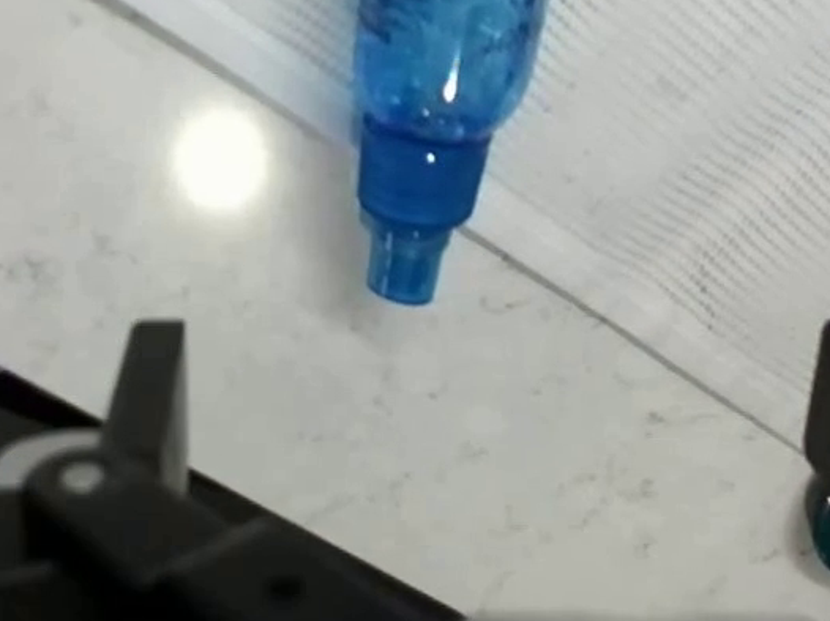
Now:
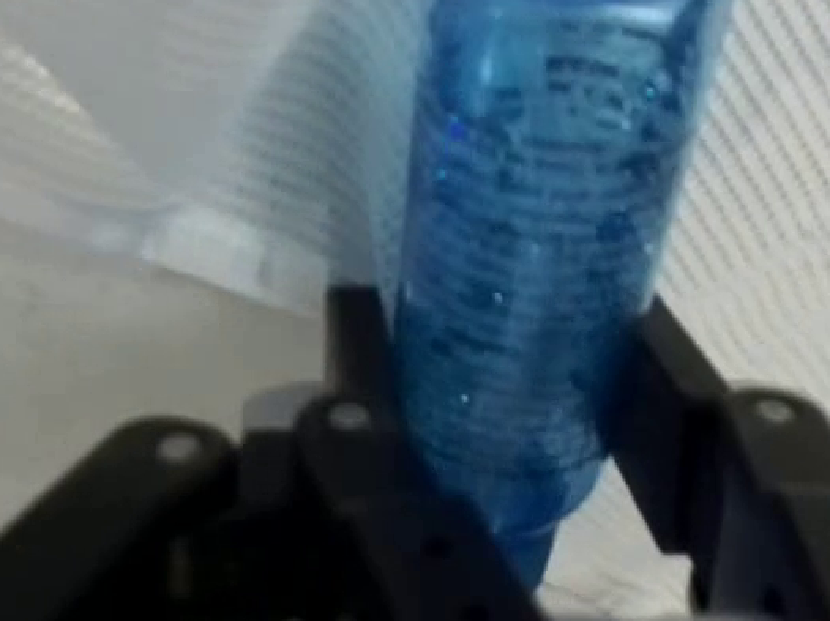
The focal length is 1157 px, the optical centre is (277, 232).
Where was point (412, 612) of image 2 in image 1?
on the gripper
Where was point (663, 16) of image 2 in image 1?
out of view
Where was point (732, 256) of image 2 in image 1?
out of view
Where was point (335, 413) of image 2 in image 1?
on the gripper
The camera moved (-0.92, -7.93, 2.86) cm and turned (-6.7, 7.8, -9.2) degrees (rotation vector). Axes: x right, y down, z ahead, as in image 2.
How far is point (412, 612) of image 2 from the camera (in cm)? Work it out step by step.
Same point in image 1: it moves with the camera, so can't triangulate
Depth by eye ~ 8.8 cm
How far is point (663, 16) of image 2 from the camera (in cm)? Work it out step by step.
Same point in image 1: out of view, so can't triangulate
Depth by eye ~ 11.9 cm
